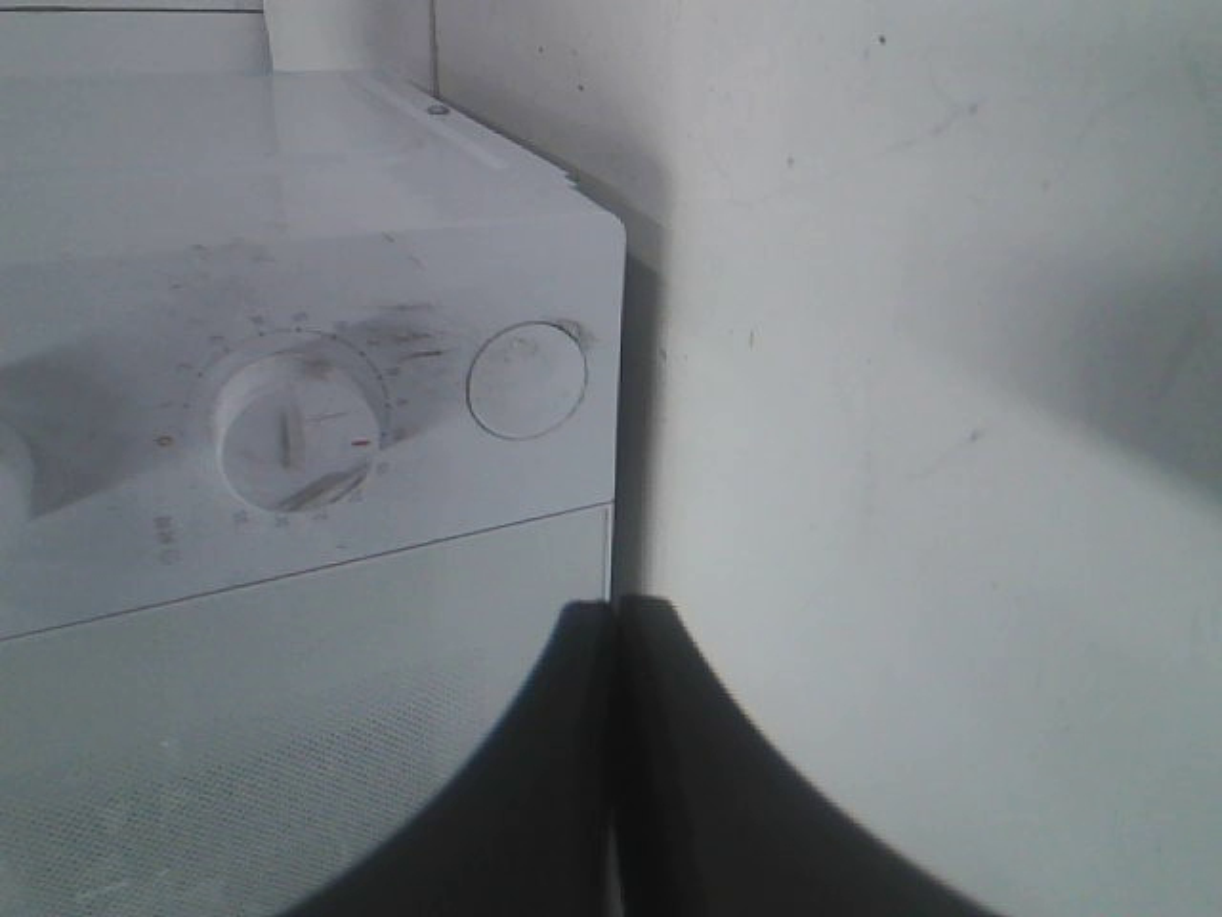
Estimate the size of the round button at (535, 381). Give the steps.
Physical size ≈ 3.4 cm
Edges: (468, 381), (585, 381)
Size in the image = 585 - 468 = 117 px
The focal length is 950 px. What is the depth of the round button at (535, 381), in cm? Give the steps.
Distance from the camera = focal length · physical size / size in the image = 950 · 3.4 / 117 = 27.6 cm
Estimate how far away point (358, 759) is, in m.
0.29
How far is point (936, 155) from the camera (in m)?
0.18
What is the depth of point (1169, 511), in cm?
14.3
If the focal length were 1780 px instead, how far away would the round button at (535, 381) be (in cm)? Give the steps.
Distance from the camera = focal length · physical size / size in the image = 1780 · 3.4 / 117 = 51.7 cm
